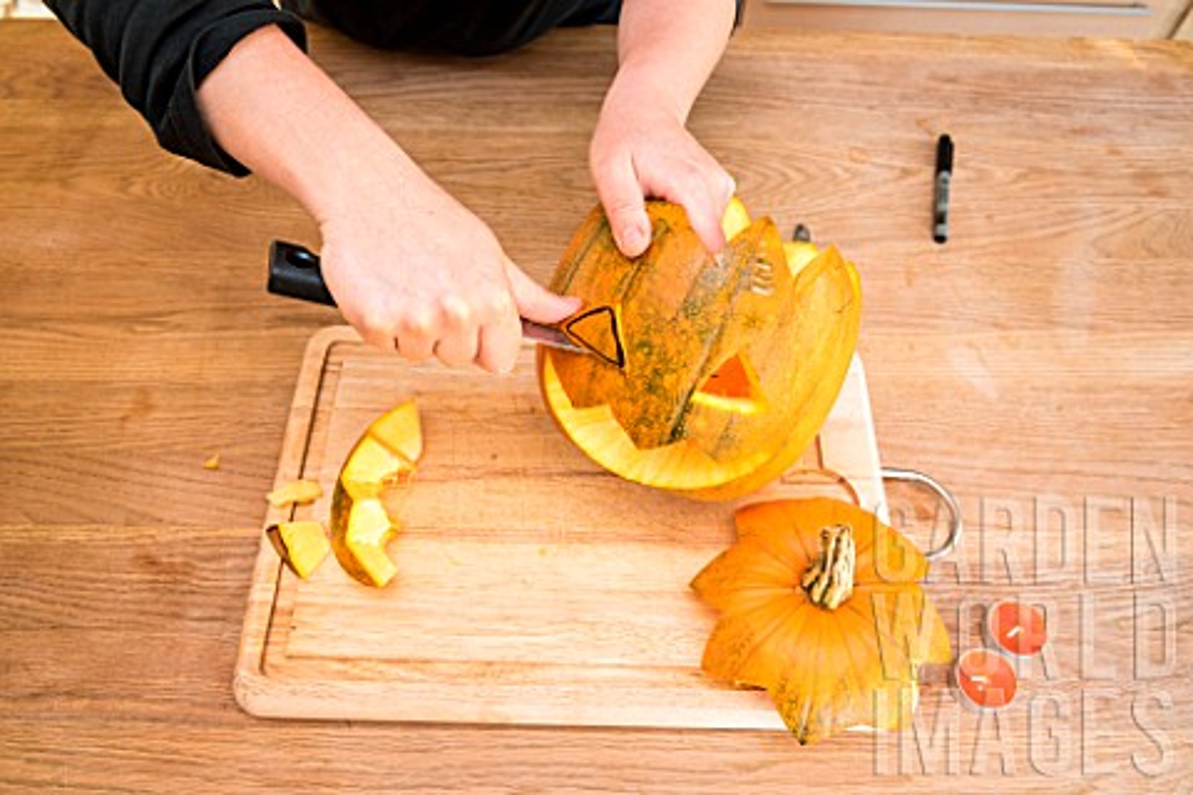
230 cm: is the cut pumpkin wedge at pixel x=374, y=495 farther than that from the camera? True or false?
False.
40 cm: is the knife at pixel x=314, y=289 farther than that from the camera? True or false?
True.
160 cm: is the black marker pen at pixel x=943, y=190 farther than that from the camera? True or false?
False.
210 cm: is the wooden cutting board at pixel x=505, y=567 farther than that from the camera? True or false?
False.
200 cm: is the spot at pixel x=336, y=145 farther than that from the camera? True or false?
False.
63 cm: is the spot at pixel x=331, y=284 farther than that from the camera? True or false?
True.
